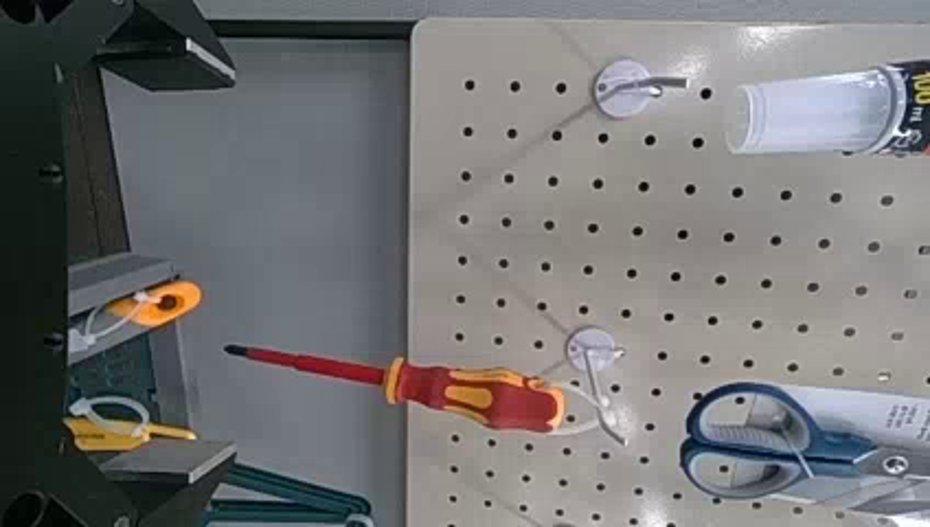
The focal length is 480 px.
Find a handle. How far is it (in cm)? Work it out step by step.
Location: (507, 400)
Opposite edges: (386, 386), (564, 405)
Size in the image = sqrt((564 - 386)^2 + (405 - 386)^2) = 179 px
True size ≈ 9.8 cm
Depth = focal length * true size / size in the image = 480 * 9.8 / 179 = 26.3 cm
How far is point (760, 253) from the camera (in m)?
0.307
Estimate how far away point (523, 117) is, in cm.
30.4
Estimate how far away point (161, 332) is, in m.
0.272
